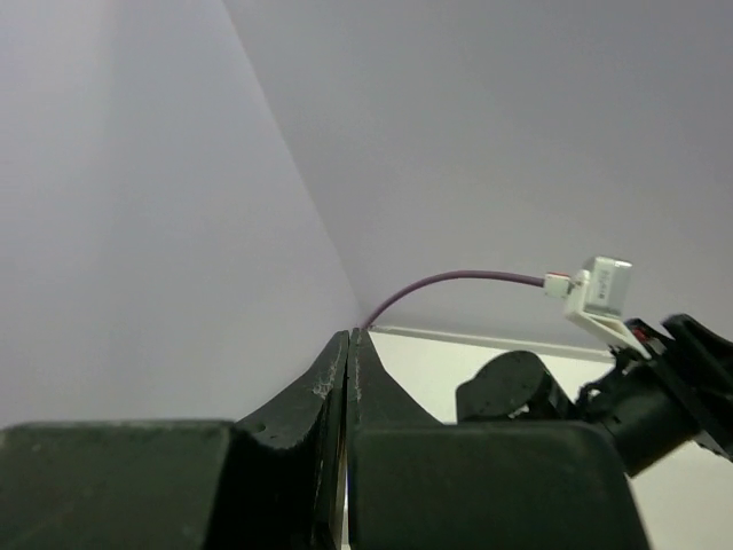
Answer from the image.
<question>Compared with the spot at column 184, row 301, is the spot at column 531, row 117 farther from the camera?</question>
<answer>nope</answer>
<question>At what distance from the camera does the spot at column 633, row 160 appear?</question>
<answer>roughly 24.9 inches</answer>
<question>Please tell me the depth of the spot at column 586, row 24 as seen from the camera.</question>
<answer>roughly 22.5 inches</answer>
